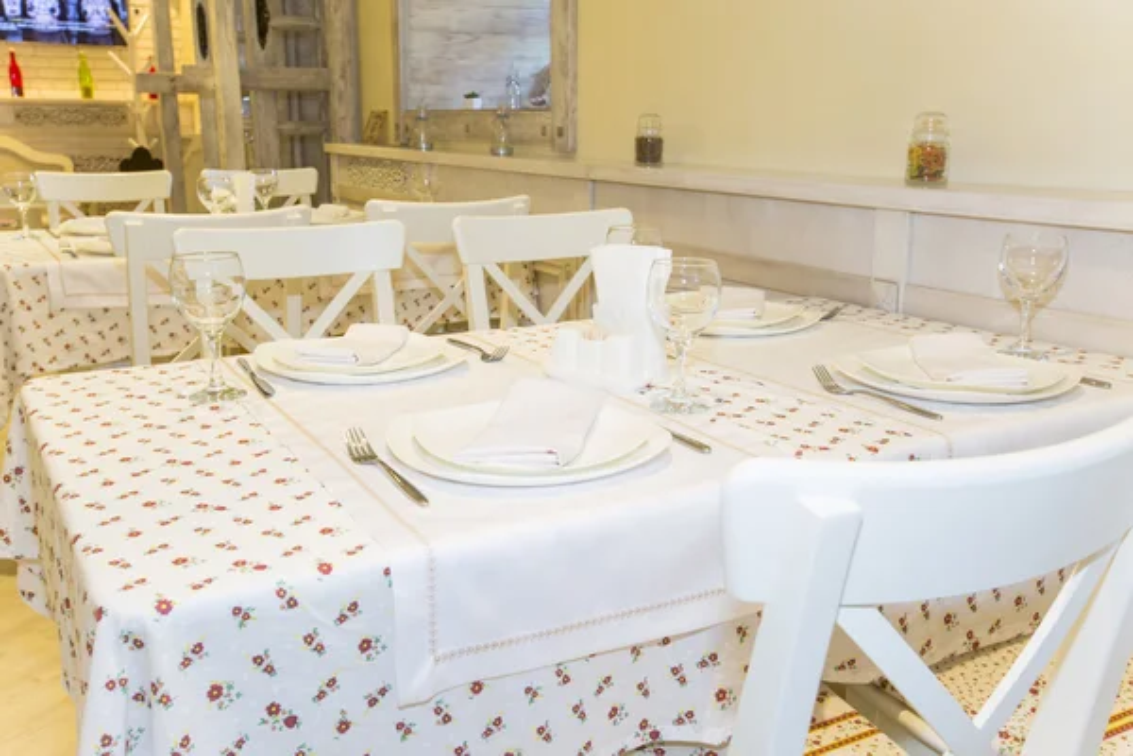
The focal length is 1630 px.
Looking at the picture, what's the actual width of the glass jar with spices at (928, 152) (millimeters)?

About 59 mm, judging by the image.

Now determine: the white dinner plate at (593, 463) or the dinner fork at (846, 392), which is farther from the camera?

That's the dinner fork.

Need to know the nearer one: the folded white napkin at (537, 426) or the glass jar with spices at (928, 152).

It's the folded white napkin.

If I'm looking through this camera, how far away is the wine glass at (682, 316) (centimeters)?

169.1 cm.

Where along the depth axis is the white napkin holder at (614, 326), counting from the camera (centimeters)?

Roughly 186.2 cm.

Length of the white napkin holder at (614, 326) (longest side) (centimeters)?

I'd put the white napkin holder at (614, 326) at 16.3 cm.

